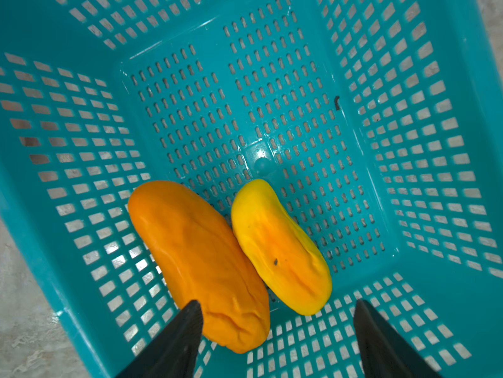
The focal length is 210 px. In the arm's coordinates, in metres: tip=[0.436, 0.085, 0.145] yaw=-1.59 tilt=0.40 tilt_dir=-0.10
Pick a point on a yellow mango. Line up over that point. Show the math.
Yellow mango: pixel (279, 250)
Going straight down, the gripper lands at: (279, 248)
Offset right in the picture ≈ 0.000 m
Offset up in the picture ≈ -0.001 m
Picture right, in the arm's axes = (cos(yaw), sin(yaw)) = (cos(-1.59), sin(-1.59)) = (-0.019, -1.000)
Picture up, in the arm's axes = (-sin(yaw), cos(yaw)) = (1.000, -0.019)
Move = offset right × picture right + offset up × picture up = 0.000 × (-0.019, -1.000) + (-0.001) × (1.000, -0.019) = (-0.001, 0.000) m
New position = tip + move = (0.436, 0.085) + (-0.001, 0.000) = (0.435, 0.085) m
Distance to move = √((-0.001)² + 0.000²) = 0.001 m
Lined up before moving (within 0.02 m)? 0.001 < 0.02, so yes
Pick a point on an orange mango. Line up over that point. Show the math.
Orange mango: pixel (202, 263)
Going straight down, the gripper lands at: (279, 248)
Offset right in the picture ≈ -0.057 m
Offset up in the picture ≈ -0.004 m
Picture right, in the arm's axes = (cos(yaw), sin(yaw)) = (cos(-1.59), sin(-1.59)) = (-0.019, -1.000)
Picture up, in the arm's axes = (-sin(yaw), cos(yaw)) = (1.000, -0.019)
Move = offset right × picture right + offset up × picture up = -0.057 × (-0.019, -1.000) + (-0.004) × (1.000, -0.019) = (-0.003, 0.057) m
New position = tip + move = (0.436, 0.085) + (-0.003, 0.057) = (0.433, 0.142) m
Distance to move = √((-0.003)² + 0.057²) = 0.057 m
Lined up before moving (within 0.02 m)? 0.057 ≥ 0.02, so no
